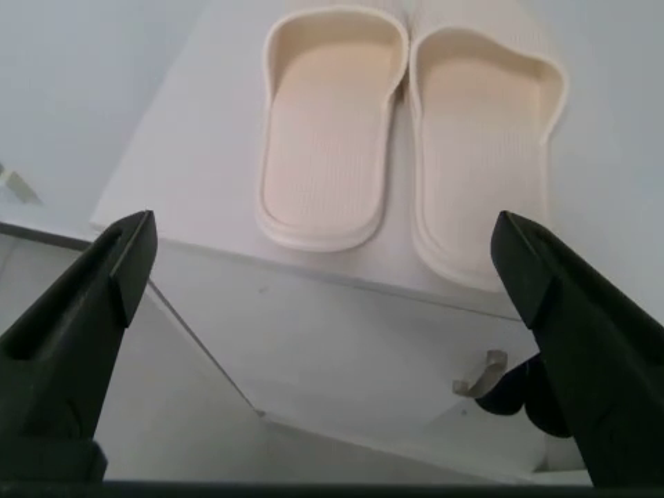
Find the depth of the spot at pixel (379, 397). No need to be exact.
~54 cm
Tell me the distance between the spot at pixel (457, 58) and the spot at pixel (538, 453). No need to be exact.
~82 cm
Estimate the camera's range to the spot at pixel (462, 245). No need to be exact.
~27 cm
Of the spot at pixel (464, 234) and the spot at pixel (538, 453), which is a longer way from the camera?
the spot at pixel (538, 453)
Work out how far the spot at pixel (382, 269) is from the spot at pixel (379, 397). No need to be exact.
~32 cm
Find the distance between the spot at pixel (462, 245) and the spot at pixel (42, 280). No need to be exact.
~125 cm
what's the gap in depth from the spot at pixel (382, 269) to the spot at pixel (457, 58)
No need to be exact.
~6 cm
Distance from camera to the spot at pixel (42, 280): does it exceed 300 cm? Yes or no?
no
